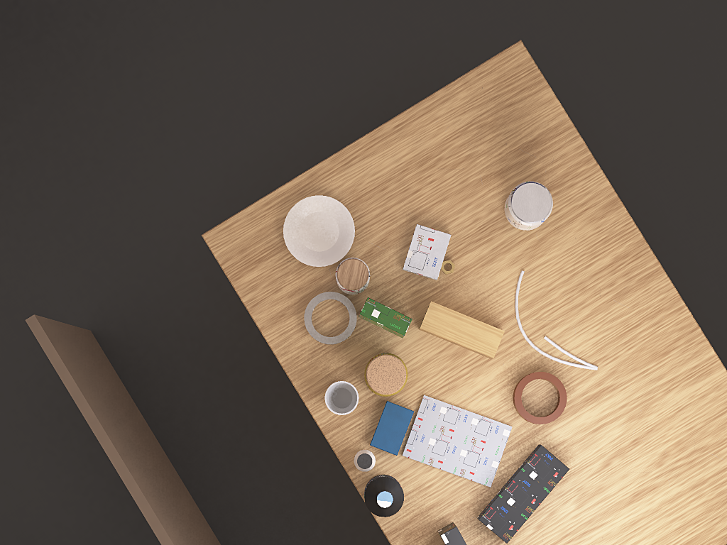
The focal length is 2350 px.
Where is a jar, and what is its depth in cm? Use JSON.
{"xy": [353, 276], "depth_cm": 456.3}
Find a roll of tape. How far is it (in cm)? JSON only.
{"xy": [559, 392], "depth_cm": 463.4}
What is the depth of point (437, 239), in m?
4.673
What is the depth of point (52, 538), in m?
5.323
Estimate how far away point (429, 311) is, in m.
4.611
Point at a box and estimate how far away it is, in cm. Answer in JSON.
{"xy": [385, 317], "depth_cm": 451.8}
